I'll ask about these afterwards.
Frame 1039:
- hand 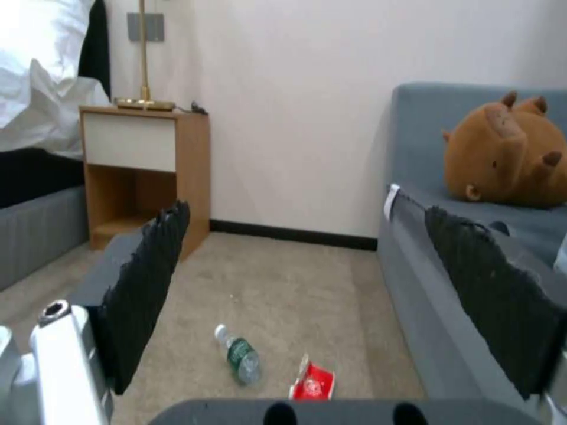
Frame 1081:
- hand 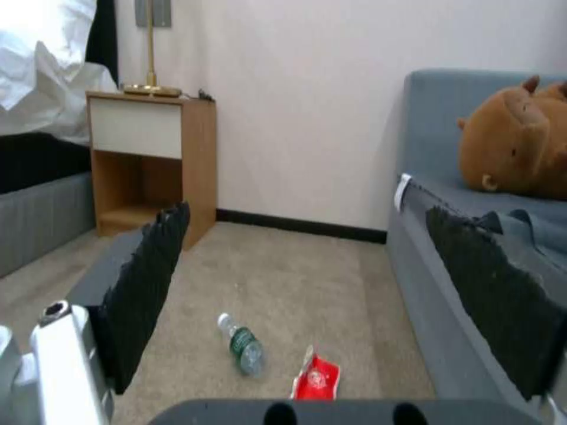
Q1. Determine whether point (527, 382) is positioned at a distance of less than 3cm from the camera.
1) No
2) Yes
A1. 1)

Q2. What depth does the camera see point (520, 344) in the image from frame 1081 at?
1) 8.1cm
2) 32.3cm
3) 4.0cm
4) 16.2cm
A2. 1)

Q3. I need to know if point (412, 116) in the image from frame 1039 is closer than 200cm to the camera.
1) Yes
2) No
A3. 1)

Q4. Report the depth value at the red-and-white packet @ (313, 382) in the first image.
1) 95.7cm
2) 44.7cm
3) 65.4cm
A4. 3)

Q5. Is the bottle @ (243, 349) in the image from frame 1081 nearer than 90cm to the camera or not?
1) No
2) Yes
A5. 2)

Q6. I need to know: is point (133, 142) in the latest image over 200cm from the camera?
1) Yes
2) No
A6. 2)

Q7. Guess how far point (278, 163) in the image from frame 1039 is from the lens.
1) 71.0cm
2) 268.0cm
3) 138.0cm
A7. 3)

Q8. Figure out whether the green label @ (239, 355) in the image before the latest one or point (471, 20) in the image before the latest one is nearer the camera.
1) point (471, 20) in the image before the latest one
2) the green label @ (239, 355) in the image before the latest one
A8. 2)

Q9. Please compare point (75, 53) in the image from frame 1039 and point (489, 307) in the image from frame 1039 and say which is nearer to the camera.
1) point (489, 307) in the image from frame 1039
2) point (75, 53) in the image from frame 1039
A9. 1)

